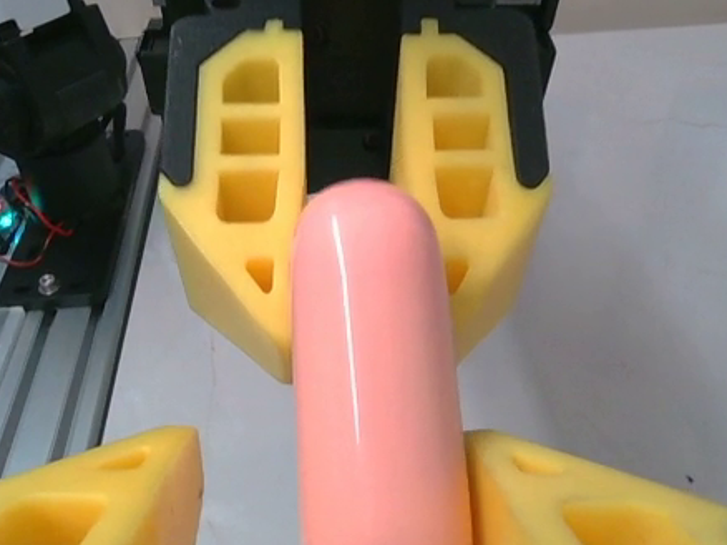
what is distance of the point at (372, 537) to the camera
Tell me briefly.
The camera is separated from the point at (372, 537) by 2.9 in.
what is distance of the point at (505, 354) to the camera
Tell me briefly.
The camera is separated from the point at (505, 354) by 14.7 in.
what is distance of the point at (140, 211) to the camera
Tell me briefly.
The camera is separated from the point at (140, 211) by 18.4 in.
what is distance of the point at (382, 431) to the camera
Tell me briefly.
The camera is separated from the point at (382, 431) by 2.9 in.
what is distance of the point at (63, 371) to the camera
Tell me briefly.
The camera is separated from the point at (63, 371) by 14.4 in.
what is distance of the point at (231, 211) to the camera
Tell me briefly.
The camera is separated from the point at (231, 211) by 4.6 in.
